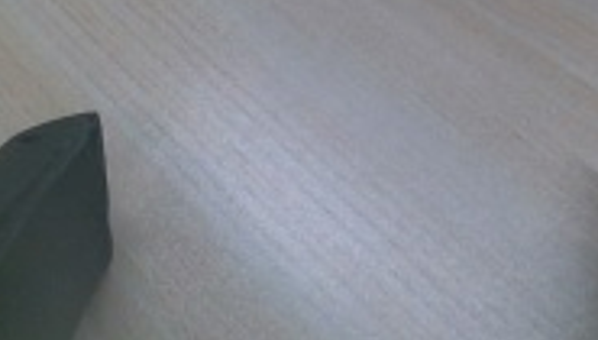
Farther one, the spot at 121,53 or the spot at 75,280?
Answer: The spot at 121,53
